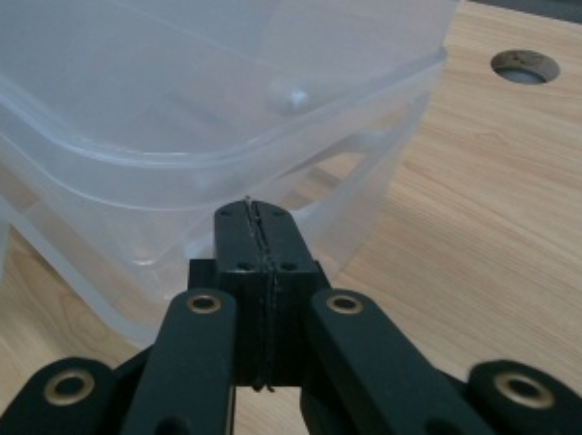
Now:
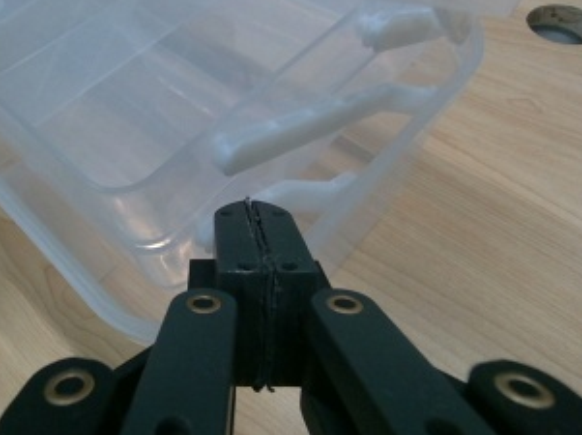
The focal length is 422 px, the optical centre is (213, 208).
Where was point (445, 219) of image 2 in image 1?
[422, 242]
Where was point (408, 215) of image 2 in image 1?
[388, 240]
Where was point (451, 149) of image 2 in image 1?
[426, 180]
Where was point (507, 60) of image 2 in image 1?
[475, 99]
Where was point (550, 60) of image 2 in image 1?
[513, 98]
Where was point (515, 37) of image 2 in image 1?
[481, 79]
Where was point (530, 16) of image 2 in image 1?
[494, 60]
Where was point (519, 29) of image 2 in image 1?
[484, 72]
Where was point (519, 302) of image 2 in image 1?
[490, 315]
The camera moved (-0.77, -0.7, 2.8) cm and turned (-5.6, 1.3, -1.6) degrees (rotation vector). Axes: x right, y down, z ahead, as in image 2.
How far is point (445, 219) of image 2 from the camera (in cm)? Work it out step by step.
Same point in image 1: (422, 242)
Lens distortion: small
Corrected for the turn = (422, 242) rotated by (5.6, -1.3, 1.6) degrees = (409, 206)
Disparity in x = 409 - 445 = -36 px
Pixels from centre = 409 - 213 = 196 px
Depth = (focal length × move right - pixels from centre × move ahead) / disparity = (422 × (-0.77) - 196 × 2.8) / (-36) = (-324.94 - 548.8) / (-36) = -873.74 / (-36) = 24.3 cm
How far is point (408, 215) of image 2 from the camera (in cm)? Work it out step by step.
Same point in image 1: (388, 240)
Lens distortion: small
Corrected for the turn = (388, 240) rotated by (5.6, -1.3, 1.6) degrees = (376, 203)
Disparity in x = 376 - 408 = -32 px
Pixels from centre = 376 - 213 = 163 px
Depth = (focal length × move right - pixels from centre × move ahead) / disparity = (422 × (-0.77) - 163 × 2.8) / (-32) = (-324.94 - 456.4) / (-32) = -781.34 / (-32) = 24.4 cm
